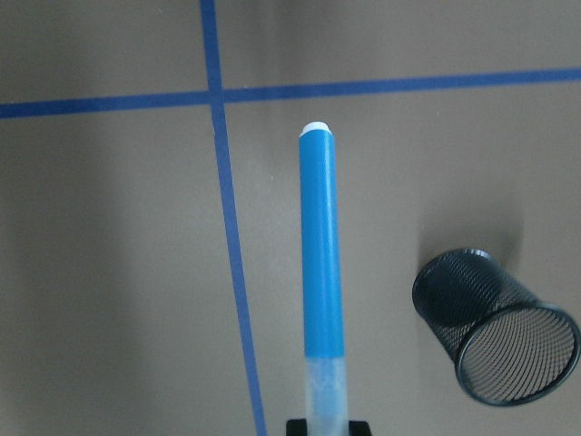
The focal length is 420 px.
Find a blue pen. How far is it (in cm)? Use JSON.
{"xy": [328, 417], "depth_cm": 14.3}
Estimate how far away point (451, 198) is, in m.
0.356
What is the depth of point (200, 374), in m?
0.394
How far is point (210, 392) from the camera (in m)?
0.402
